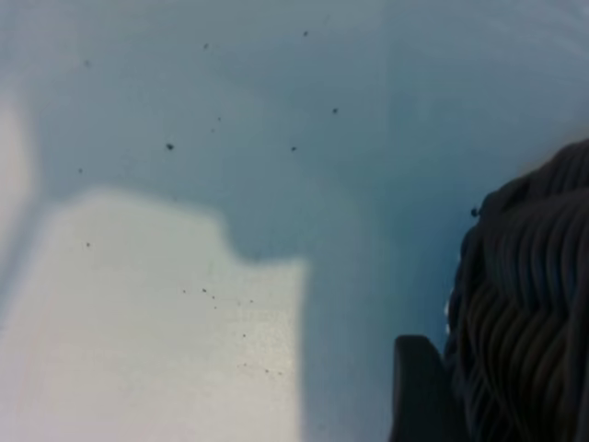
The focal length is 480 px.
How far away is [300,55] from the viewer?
0.136m

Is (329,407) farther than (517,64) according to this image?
Yes

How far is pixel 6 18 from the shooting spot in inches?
5.01

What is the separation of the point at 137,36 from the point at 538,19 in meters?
0.114

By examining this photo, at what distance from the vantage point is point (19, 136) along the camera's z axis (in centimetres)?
13.5

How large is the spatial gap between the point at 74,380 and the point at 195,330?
0.042 meters

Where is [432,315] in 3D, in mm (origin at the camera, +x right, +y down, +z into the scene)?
(44, 35, 159)

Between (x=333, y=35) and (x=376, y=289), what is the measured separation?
8.0 cm

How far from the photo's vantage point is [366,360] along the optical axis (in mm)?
161

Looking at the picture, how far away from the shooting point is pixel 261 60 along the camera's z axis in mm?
136

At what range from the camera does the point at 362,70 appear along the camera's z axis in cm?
13.9

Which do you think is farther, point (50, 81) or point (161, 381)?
point (161, 381)

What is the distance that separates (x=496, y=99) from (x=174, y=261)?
4.31 inches

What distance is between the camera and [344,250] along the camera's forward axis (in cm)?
15.1

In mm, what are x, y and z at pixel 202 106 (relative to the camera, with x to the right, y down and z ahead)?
(-28, -29, 137)

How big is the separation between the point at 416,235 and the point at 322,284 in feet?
0.111

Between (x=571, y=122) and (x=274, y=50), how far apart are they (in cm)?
9.3

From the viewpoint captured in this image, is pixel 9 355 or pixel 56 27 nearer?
pixel 56 27

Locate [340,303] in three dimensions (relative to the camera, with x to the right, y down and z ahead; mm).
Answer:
(13, 31, 155)

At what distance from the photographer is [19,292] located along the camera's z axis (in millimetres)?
145

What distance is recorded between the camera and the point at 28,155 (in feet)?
0.446
